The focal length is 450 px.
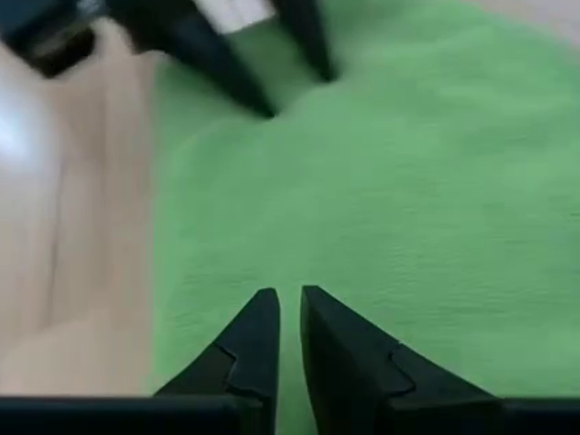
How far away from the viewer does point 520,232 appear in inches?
5.88

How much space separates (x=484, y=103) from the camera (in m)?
0.189

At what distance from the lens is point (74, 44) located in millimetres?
187

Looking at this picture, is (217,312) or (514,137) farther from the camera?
(514,137)

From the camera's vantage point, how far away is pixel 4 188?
0.727 ft

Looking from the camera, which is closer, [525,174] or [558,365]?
[558,365]

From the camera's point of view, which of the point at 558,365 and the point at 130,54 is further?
the point at 130,54

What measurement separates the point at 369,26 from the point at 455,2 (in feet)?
0.144

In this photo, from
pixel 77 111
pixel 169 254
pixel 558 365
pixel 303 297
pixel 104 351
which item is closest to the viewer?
pixel 303 297

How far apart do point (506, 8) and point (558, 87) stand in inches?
2.63

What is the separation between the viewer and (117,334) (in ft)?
0.498

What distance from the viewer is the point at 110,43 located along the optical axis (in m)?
0.300

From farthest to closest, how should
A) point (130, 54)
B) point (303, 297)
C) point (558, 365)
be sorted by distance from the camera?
point (130, 54) → point (558, 365) → point (303, 297)

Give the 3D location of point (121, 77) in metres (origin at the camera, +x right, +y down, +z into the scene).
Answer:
(-0.104, -0.086, 0.265)

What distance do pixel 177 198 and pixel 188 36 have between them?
0.236 feet

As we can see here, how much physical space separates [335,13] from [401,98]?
82 mm

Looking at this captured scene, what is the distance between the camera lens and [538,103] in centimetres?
18.4

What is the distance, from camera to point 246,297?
153mm

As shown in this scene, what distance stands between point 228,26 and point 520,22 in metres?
0.157

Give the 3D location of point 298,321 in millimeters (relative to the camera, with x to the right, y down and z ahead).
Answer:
(2, 34, 145)

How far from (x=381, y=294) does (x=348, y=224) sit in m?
0.031

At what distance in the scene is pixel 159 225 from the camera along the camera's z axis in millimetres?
178

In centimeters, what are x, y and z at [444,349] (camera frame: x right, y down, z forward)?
(4.3, 3.7, 13.0)
